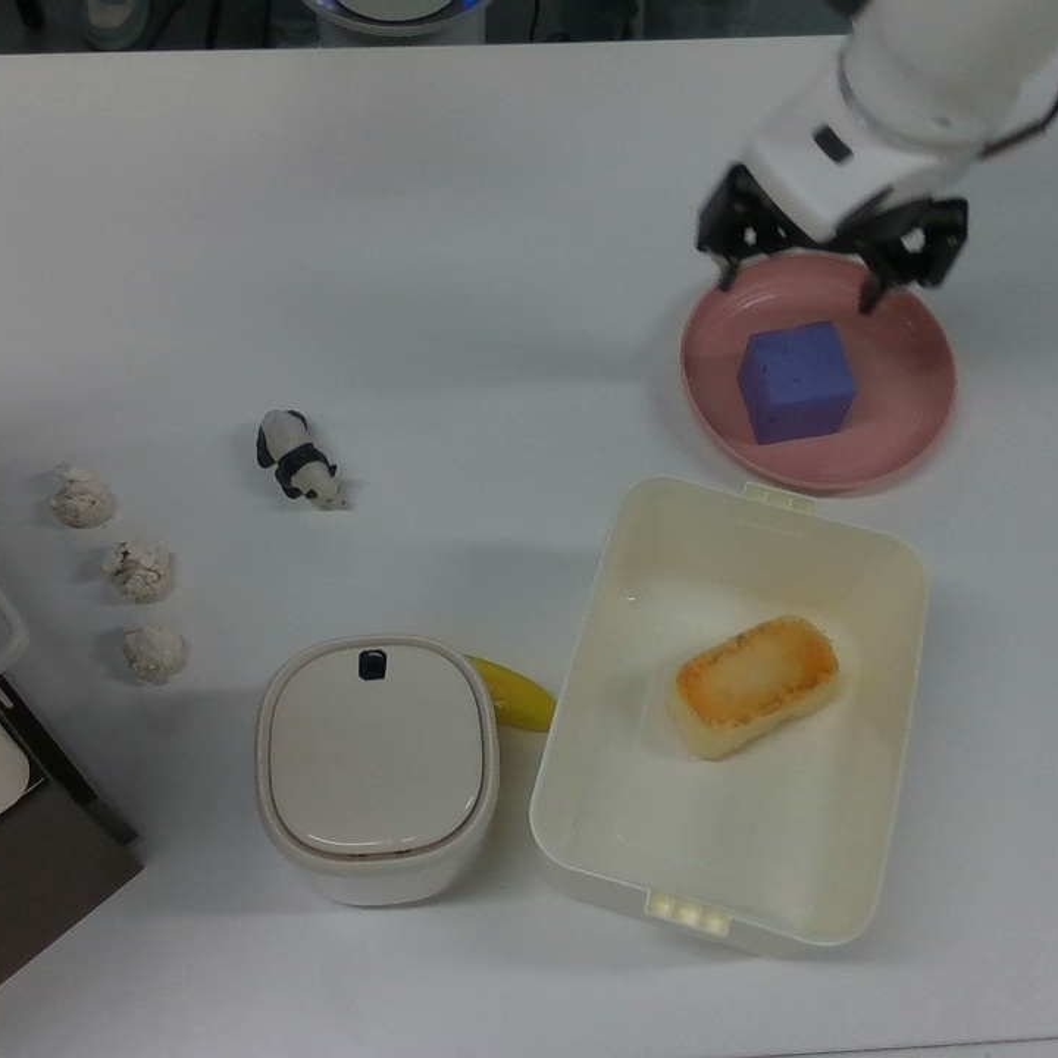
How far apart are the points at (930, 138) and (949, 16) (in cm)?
7.8
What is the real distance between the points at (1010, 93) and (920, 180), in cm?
5.6
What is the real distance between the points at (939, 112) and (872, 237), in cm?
11.3
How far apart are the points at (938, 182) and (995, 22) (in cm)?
12.0
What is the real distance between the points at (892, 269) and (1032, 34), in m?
0.233
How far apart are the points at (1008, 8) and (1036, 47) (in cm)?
3.3
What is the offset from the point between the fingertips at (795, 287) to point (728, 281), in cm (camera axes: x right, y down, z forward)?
-4.7, 0.0, -1.8
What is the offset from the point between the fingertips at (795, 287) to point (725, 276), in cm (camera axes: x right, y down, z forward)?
-4.9, -0.3, -1.9
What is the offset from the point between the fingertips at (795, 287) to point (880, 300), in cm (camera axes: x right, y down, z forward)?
5.2, 1.1, -1.2
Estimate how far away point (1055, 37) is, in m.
0.571
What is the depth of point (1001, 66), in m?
0.577
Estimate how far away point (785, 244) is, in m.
0.774
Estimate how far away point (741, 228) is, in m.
0.802
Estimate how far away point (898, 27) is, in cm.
58.5
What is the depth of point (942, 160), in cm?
64.4
